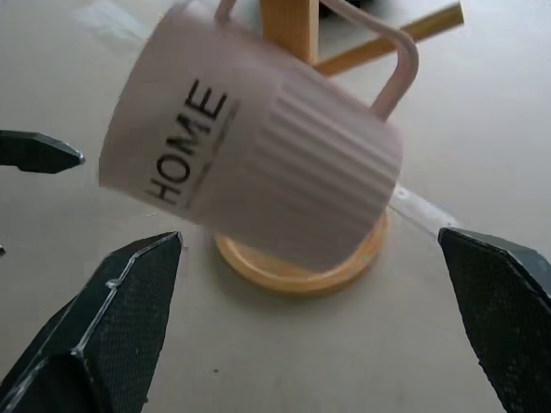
* **sensor-to-mug at <250, 160> distance:** 12.5 centimetres.
* **3D dist the point at <141, 105> to the mug at <250, 160>:** 4.0 centimetres.
* **distance the point at <539, 295> to the point at <359, 328>:** 15.6 centimetres.
* **nearer of the point at <141, 105> and the point at <539, 295>:** The point at <539, 295>.
* **the point at <359, 328> camera range:** 21.0 centimetres.
* **the point at <72, 304> camera range:** 6.4 centimetres.
